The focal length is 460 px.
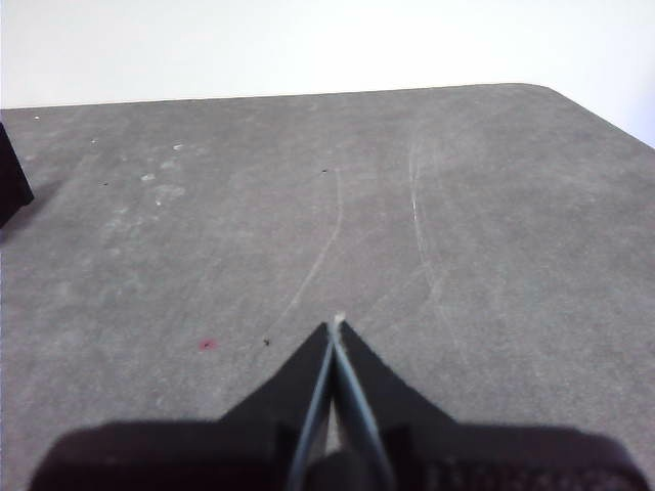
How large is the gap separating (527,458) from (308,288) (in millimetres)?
279

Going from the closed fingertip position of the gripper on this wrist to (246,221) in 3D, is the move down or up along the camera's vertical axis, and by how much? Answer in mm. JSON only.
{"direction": "up", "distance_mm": 46}

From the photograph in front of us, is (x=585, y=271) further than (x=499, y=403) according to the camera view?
Yes

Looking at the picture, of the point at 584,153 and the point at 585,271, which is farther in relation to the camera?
the point at 584,153

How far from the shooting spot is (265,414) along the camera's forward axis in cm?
8.0

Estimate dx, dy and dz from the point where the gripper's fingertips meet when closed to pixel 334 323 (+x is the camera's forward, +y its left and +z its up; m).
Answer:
(0.165, 0.001, -0.026)

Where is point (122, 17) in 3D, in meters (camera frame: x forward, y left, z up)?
(0.639, 0.294, 0.312)

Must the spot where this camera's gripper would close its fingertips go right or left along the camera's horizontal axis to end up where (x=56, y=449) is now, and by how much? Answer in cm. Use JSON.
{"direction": "left", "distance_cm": 3.2}

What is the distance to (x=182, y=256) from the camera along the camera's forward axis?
0.363 meters

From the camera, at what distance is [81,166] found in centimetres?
50.4

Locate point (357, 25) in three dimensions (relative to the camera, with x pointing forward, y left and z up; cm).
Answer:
(67.6, -3.2, 32.0)

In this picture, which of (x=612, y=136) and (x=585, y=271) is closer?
(x=585, y=271)

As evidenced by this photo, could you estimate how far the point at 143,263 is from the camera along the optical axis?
35.6cm

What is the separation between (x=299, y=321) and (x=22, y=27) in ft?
2.062

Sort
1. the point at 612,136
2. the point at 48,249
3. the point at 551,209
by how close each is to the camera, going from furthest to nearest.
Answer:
the point at 612,136, the point at 551,209, the point at 48,249

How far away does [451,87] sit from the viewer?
0.737 metres

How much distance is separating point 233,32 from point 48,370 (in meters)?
0.545

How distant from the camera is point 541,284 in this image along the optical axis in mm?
327

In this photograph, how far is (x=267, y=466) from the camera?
5.2 centimetres

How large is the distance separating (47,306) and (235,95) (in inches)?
18.83

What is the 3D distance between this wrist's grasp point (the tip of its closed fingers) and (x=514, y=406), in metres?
0.159

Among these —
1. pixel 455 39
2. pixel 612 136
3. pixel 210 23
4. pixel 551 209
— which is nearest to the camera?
pixel 551 209

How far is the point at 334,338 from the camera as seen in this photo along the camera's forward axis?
116 millimetres

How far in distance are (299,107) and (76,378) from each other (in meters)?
0.497

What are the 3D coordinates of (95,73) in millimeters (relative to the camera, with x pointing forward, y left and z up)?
(672, 348, 248)

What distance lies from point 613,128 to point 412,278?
41.0 cm

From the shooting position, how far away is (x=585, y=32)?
705 millimetres
